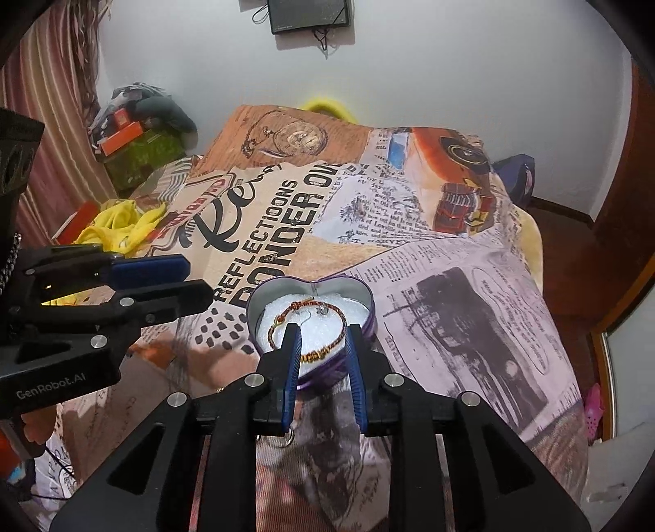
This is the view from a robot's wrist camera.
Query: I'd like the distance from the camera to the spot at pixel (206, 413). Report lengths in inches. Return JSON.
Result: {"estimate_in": 2.5}
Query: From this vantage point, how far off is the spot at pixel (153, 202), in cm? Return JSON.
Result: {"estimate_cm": 83.8}
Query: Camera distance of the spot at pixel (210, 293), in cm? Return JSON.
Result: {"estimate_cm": 12.5}
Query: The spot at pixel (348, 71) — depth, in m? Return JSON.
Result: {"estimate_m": 0.998}
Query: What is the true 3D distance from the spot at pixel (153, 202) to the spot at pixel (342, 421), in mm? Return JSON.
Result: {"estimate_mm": 1042}
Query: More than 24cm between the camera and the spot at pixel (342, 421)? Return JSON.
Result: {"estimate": false}
